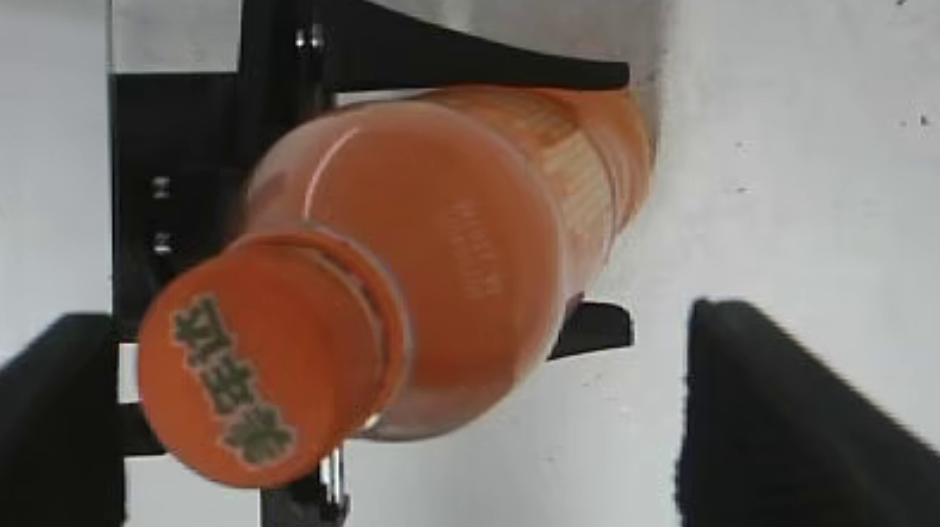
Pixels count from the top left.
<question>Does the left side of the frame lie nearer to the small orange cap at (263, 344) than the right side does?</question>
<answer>yes</answer>
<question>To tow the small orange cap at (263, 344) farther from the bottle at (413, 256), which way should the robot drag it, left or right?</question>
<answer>left</answer>
